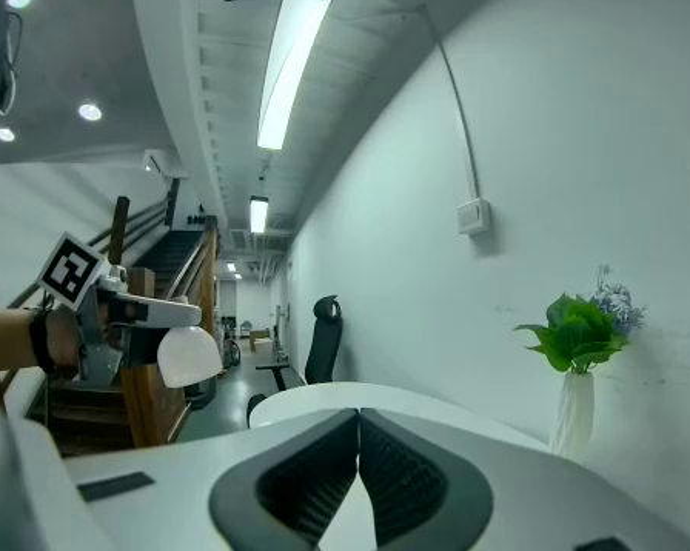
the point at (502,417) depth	47.0cm
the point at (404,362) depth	92.4cm
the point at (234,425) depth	184.4cm
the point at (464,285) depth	65.5cm
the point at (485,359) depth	55.5cm
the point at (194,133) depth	154.0cm
